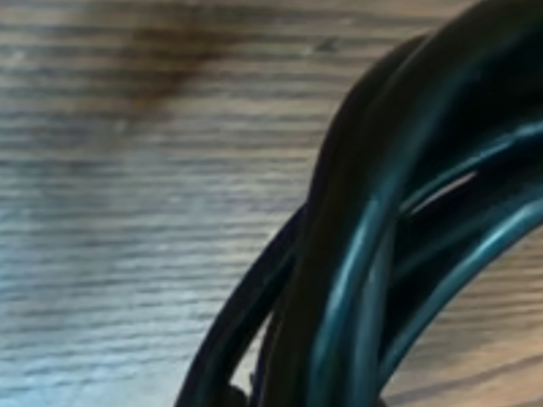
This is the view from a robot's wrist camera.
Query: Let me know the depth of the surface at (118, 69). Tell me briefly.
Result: Close to 6.1 inches.
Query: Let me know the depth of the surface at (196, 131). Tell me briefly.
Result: Close to 6.5 inches.
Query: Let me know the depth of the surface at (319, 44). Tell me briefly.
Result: Close to 6.5 inches.
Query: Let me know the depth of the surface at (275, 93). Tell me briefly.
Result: Close to 6.5 inches.
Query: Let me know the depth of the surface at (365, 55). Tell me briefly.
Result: Close to 6.6 inches.
